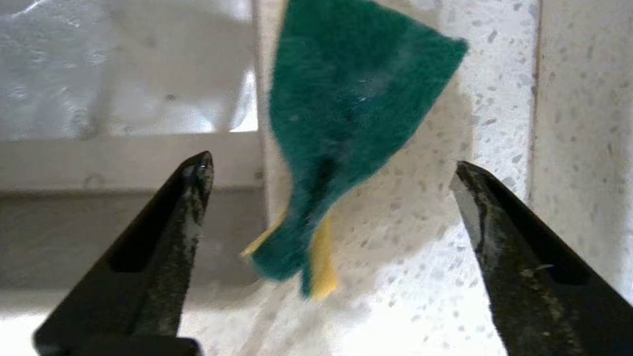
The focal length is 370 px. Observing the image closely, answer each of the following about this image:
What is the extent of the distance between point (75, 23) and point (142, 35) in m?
0.06

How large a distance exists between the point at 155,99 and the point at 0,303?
0.23 meters

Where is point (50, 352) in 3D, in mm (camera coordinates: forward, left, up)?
(59, 44, -29)

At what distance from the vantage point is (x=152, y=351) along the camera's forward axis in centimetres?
5.7

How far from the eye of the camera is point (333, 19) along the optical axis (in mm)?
113

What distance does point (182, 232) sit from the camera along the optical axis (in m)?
0.09

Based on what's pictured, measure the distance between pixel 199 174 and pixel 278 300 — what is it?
0.209 feet

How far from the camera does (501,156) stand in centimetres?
14.6

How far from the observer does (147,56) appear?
335 millimetres

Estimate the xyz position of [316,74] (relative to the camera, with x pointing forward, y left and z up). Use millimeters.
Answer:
(113, 0, 32)

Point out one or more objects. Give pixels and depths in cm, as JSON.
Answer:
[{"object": "sponge", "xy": [351, 91], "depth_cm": 11.4}]

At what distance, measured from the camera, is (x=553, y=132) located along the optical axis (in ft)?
0.45

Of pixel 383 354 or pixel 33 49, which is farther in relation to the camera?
pixel 33 49

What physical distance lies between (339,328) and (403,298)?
0.03 metres

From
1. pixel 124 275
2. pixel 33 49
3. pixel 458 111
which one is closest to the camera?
pixel 124 275

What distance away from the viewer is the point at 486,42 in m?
0.14

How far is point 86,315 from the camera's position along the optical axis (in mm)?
64

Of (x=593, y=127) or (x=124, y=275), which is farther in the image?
(x=593, y=127)
